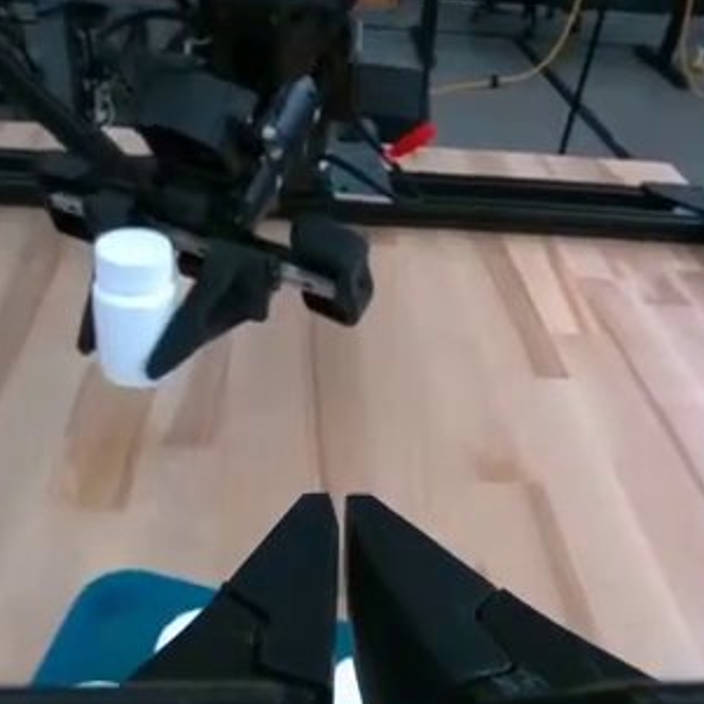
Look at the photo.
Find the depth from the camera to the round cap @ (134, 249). 35.4 centimeters
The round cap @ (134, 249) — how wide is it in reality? 3.6 centimeters
